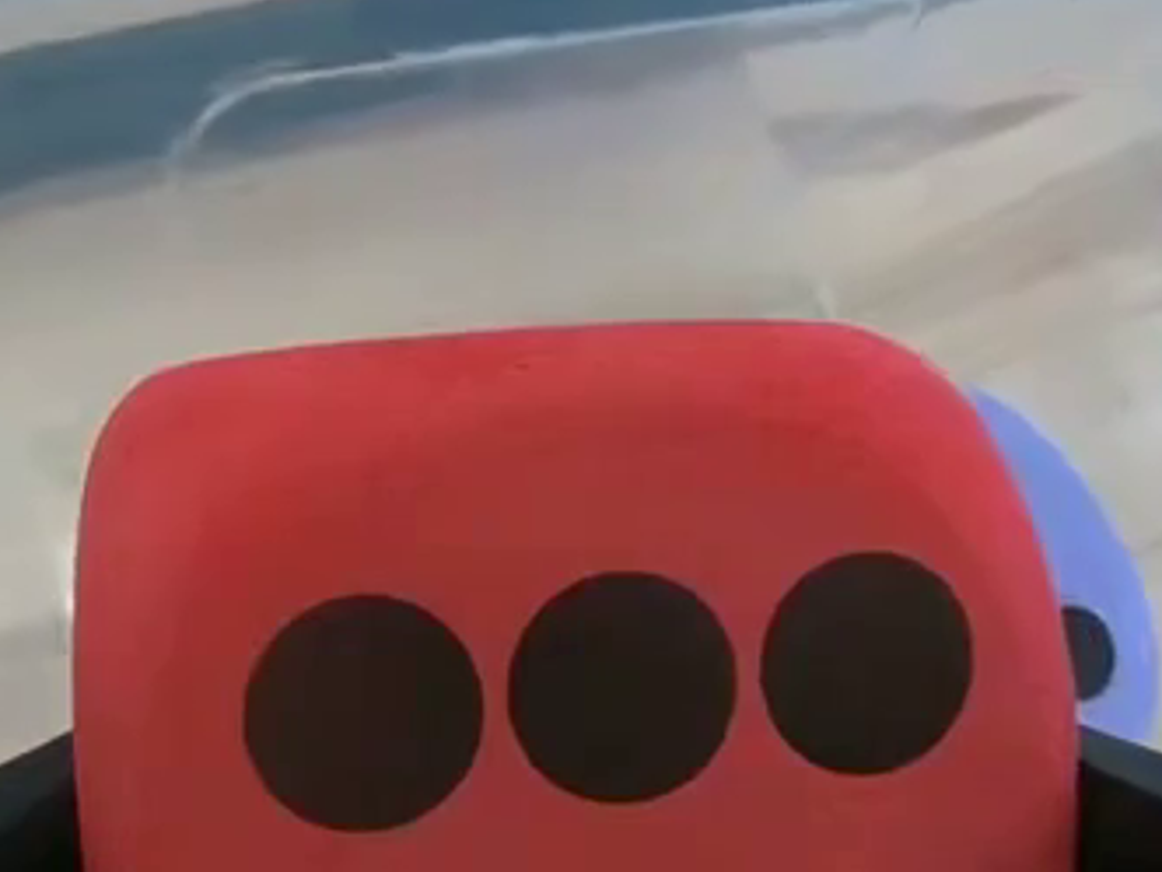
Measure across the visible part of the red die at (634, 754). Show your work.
Real size ≈ 7.2 cm
Opposite edges: (82, 754), (1072, 754)
Size in pixels = 1072 - 82 = 990 px
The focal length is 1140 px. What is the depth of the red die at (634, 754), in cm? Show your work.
Distance from the camera = focal length × real size / size in pixels = 1140 × 7.2 / 990 = 8.3 cm
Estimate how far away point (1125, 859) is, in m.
0.088
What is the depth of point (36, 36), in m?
0.245
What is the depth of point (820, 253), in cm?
30.0
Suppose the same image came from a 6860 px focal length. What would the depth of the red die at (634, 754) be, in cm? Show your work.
Distance from the camera = focal length × real size / size in pixels = 6860 × 7.2 / 990 = 49.9 cm
